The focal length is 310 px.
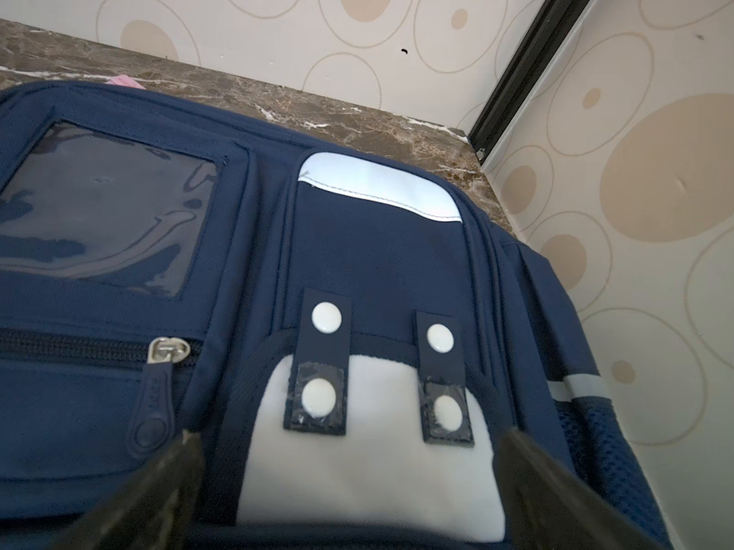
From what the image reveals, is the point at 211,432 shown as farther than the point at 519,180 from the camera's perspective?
No

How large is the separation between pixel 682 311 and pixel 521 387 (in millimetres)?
188

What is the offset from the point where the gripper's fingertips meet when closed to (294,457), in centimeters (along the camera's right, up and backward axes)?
(-2.1, -1.0, -1.3)

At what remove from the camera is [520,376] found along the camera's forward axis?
164 mm

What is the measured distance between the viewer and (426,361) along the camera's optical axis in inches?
5.83

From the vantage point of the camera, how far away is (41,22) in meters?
0.286

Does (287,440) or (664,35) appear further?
(664,35)

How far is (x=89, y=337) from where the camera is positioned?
0.361 feet

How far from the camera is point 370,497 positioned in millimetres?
110

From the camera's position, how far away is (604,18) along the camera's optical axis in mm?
333

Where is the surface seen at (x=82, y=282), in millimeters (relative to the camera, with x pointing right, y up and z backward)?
(-117, -3, -119)

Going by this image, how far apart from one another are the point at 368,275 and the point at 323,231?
1.37 inches

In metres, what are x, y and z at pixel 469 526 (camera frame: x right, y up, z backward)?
(0.038, -0.089, -0.120)

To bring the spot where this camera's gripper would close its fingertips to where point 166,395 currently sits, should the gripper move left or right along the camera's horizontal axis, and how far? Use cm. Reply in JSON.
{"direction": "left", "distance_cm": 6.4}

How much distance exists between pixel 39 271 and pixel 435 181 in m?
0.226

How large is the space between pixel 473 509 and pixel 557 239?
30.6 centimetres

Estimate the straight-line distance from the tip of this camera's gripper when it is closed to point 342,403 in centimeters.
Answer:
3.0

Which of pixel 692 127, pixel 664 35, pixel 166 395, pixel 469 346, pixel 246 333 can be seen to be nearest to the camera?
pixel 166 395

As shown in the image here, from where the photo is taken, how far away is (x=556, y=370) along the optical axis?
18.0 cm

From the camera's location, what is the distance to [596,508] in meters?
0.067

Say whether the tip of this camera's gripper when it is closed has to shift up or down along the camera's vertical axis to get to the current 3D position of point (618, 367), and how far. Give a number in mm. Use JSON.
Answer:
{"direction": "down", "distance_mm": 24}

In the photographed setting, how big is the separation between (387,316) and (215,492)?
0.096 metres

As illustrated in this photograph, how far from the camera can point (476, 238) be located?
0.698 ft

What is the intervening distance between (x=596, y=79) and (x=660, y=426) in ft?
1.023

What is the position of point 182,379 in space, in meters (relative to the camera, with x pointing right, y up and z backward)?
(-0.069, -0.036, -0.110)

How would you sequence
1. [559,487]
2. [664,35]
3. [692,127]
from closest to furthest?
[559,487]
[692,127]
[664,35]
